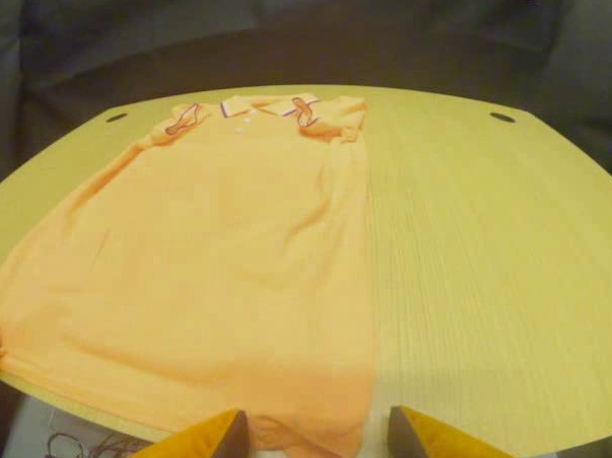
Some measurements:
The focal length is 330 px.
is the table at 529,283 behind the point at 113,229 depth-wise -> no
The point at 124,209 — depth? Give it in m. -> approx. 0.273 m
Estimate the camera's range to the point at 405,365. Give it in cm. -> approx. 14.3 cm
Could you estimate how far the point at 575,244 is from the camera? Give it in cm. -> approx. 21.4 cm
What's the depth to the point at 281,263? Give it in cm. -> approx. 20.4 cm
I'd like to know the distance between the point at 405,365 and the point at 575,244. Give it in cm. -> approx. 21.4 cm
